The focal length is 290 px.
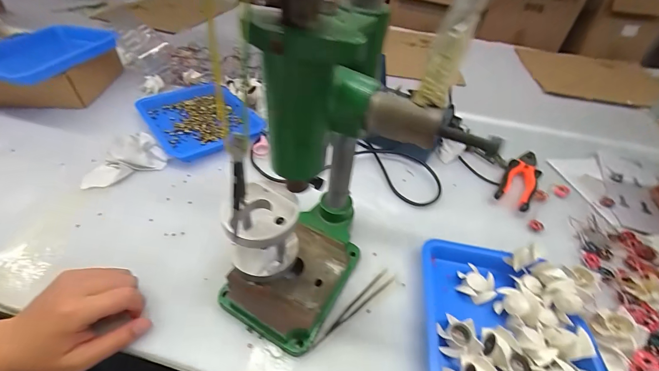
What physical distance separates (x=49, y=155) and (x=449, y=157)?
0.68 metres

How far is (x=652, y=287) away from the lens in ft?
1.18

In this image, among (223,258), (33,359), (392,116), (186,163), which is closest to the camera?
(392,116)

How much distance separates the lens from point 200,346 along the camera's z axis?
0.29m

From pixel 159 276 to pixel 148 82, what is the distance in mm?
478

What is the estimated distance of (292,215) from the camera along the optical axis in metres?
0.28

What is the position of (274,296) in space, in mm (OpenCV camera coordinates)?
(-58, 118, 308)

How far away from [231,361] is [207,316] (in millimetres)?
54

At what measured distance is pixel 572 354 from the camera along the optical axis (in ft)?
0.93

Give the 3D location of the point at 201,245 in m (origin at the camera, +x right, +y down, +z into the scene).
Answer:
(-0.168, 0.078, 0.378)

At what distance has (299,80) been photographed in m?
0.17

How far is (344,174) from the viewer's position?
0.35 m

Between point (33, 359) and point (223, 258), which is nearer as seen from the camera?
point (33, 359)

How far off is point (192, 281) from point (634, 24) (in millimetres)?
2179

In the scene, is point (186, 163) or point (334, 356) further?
point (186, 163)

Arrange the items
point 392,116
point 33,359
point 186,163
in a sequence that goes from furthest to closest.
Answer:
point 186,163, point 33,359, point 392,116

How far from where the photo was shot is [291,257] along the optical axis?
1.097 feet

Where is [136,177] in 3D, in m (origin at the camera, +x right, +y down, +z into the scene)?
(-0.305, -0.013, 0.455)

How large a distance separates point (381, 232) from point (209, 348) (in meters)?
0.25

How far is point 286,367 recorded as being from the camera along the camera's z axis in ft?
0.95

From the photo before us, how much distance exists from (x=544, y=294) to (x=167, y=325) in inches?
16.64

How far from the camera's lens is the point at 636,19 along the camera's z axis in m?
1.41

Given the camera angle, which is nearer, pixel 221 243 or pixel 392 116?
pixel 392 116
